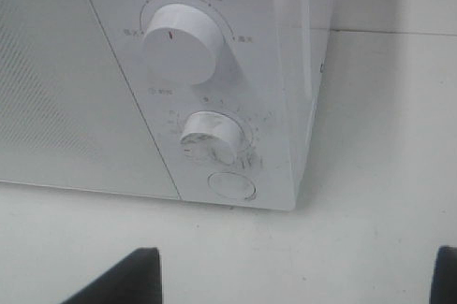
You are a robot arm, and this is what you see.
Left or right of the claw is the microwave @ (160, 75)?
Answer:
left
The round button @ (183, 41) closer than 40 cm to the fingertips? Answer yes or no.
Answer:
Yes
How far away along the pointing direction is the microwave from the gripper fingertips in centimeters? Number only.
Answer:
14.3
